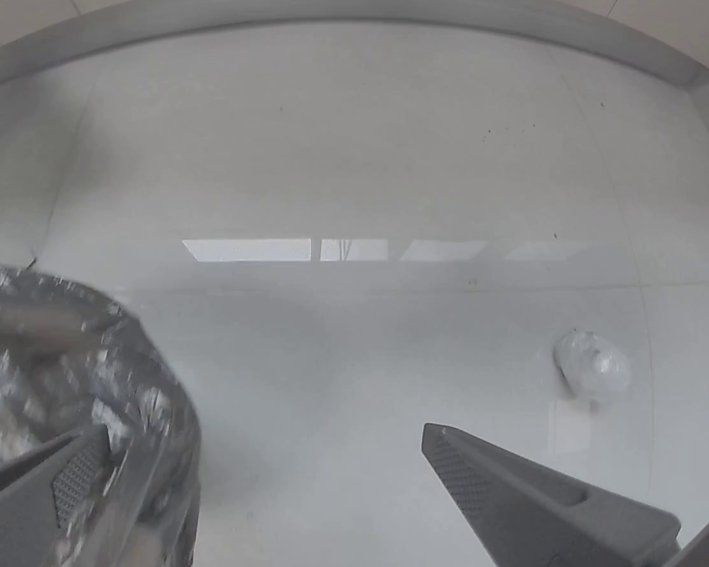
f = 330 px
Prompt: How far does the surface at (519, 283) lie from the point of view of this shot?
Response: 37.7 cm

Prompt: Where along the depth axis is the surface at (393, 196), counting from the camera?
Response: 38.2 cm

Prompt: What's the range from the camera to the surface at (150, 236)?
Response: 33.0 cm

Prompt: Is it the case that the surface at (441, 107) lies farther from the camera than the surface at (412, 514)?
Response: Yes

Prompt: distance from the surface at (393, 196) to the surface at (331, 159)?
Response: 8.6 cm

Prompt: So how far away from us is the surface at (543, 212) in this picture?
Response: 40.7 cm

